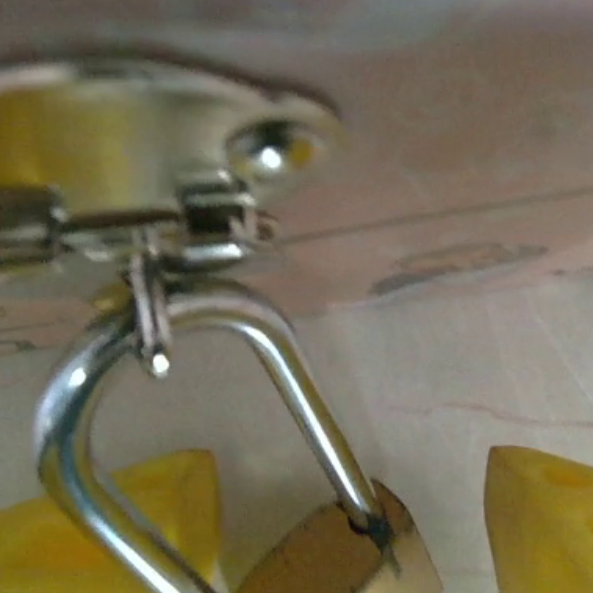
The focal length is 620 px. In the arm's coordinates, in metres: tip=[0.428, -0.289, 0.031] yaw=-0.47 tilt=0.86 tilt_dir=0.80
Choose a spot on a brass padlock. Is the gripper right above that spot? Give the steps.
Brass padlock: pixel (330, 578)
Spot straight below the gripper: (349, 481)
Error right in the image ≈ -0.007 m
Error up in the image ≈ -0.011 m
Image right, in the arm's axes = (cos(yaw), sin(yaw)) = (cos(-0.47), sin(-0.47)) = (0.892, -0.453)
Image up, in the arm's axes = (-sin(yaw), cos(yaw)) = (0.453, 0.892)
Move = error right · image right + error up · image up = -0.007 · (0.892, -0.453) + (-0.011) · (0.453, 0.892) = (-0.011, -0.007) m
Goal = tip + move = (0.428, -0.289) + (-0.011, -0.007) = (0.417, -0.296) m
Distance to move = √((-0.011)² + (-0.007)²) = 0.013 m
Lined up (within 0.02 m)? 0.013 < 0.02, so yes
